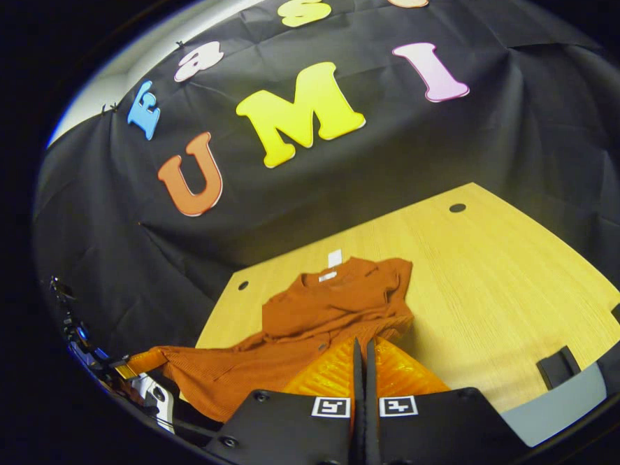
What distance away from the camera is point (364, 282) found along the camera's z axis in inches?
19.53

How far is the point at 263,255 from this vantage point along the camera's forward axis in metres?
0.93

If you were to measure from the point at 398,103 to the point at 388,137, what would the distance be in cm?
14.0

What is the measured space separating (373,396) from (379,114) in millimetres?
743

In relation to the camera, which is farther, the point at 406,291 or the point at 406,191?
the point at 406,191

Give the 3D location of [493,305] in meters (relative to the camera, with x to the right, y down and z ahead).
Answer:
(0.306, 0.147, 0.269)

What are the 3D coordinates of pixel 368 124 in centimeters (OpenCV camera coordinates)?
(16.1, -38.7, 61.1)

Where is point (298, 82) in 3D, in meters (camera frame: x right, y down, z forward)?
(-0.075, -0.541, 0.576)

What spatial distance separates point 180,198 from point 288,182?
46.4 cm

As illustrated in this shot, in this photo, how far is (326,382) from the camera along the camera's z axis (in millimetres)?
85

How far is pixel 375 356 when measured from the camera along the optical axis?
4.10 inches

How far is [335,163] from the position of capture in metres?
0.69

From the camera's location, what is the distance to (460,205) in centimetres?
58.1

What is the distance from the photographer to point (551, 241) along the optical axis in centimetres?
26.6

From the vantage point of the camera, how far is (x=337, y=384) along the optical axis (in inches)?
3.25

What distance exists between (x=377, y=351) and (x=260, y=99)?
0.80 meters

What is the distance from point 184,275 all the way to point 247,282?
395mm

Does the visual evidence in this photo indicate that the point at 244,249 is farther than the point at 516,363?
Yes

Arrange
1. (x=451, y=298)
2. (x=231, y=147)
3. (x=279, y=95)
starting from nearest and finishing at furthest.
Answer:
(x=451, y=298) → (x=279, y=95) → (x=231, y=147)

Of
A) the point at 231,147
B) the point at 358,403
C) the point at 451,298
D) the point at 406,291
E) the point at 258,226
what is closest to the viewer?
the point at 358,403

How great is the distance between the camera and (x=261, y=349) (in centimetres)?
45.1

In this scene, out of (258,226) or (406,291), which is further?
(258,226)

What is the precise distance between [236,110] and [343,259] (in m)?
0.68
